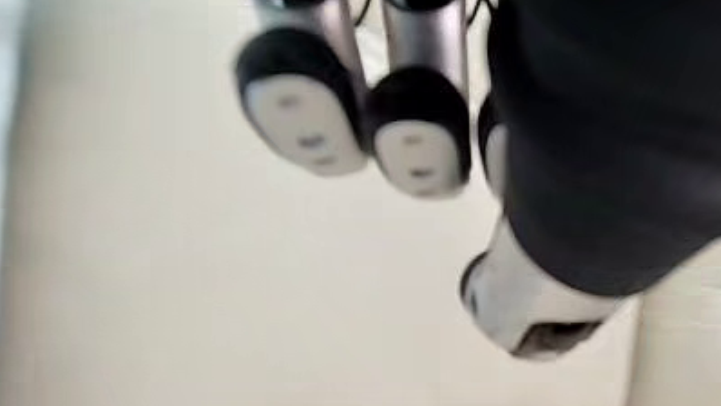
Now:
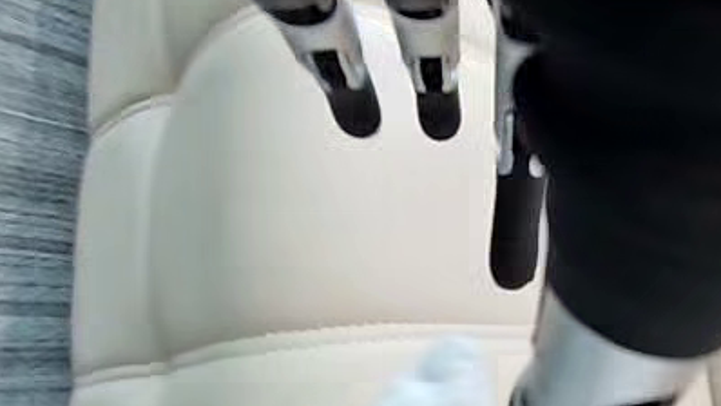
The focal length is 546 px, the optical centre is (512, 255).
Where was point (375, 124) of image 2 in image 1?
moved
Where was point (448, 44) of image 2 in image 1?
moved
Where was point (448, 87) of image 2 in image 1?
moved
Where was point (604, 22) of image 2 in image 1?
on the gripper
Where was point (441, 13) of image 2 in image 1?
on the gripper
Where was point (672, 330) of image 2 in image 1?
on the gripper
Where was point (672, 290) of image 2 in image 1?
on the gripper
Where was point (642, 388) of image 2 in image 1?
on the gripper
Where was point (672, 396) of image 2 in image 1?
on the gripper
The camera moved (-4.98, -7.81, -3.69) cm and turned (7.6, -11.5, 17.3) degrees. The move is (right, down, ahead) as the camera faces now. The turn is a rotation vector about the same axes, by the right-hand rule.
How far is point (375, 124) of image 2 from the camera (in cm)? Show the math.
In image 1: it moved, so can't triangulate
Depth by eye ≈ 17.0 cm
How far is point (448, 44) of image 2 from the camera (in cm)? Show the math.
In image 1: it moved, so can't triangulate
Depth by eye ≈ 13.3 cm
